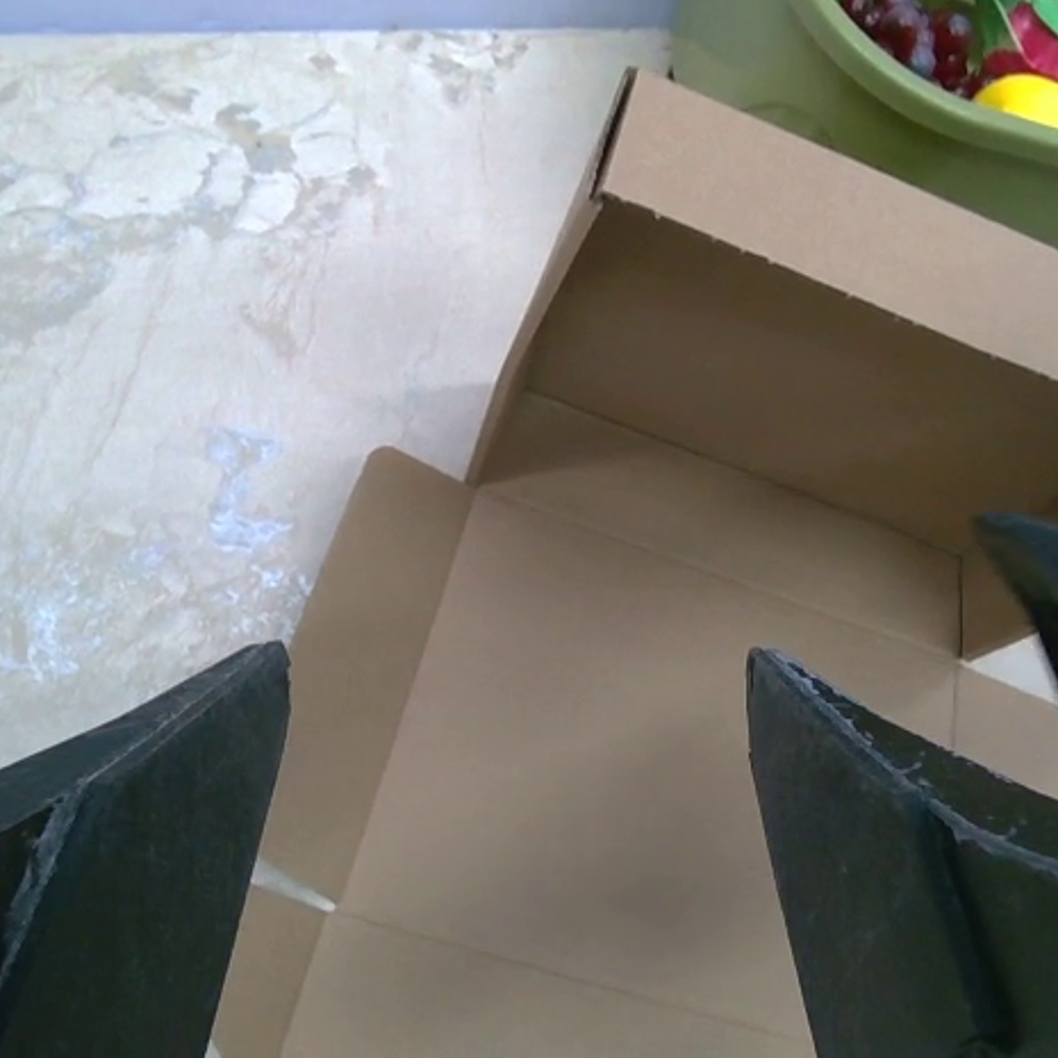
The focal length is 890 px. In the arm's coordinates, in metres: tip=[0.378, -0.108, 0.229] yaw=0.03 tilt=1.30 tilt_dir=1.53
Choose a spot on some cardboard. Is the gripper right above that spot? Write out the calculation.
Cardboard: pixel (788, 365)
Going straight down, the gripper lands at: (393, 822)
Gap right in the image ≈ 0.140 m
Gap up in the image ≈ 0.175 m
Image right, in the arm's axes = (cos(yaw), sin(yaw)) = (cos(0.03), sin(0.03)) = (1.000, 0.030)
Image up, in the arm's axes = (-sin(yaw), cos(yaw)) = (-0.030, 1.000)
Move = gap right × image right + gap up × image up = 0.140 × (1.000, 0.030) + 0.175 × (-0.030, 1.000) = (0.135, 0.179) m
Goal = tip + move = (0.378, -0.108) + (0.135, 0.179) = (0.513, 0.071) m
Length of the move = √(0.135² + 0.179²) = 0.224 m
Lined up (within 0.02 m)? 0.224 ≥ 0.02, so no
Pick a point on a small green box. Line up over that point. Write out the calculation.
Small green box: pixel (767, 44)
Going straight down, the gripper lands at: (393, 822)
Gap right in the image ≈ 0.120 m
Gap up in the image ≈ 0.301 m
Image right, in the arm's axes = (cos(yaw), sin(yaw)) = (cos(0.03), sin(0.03)) = (1.000, 0.030)
Image up, in the arm's axes = (-sin(yaw), cos(yaw)) = (-0.030, 1.000)
Move = gap right × image right + gap up × image up = 0.120 × (1.000, 0.030) + 0.301 × (-0.030, 1.000) = (0.111, 0.305) m
Goal = tip + move = (0.378, -0.108) + (0.111, 0.305) = (0.489, 0.197) m
Length of the move = √(0.111² + 0.305²) = 0.325 m
Lined up before the move (within 0.02 m)? 0.325 ≥ 0.02, so no
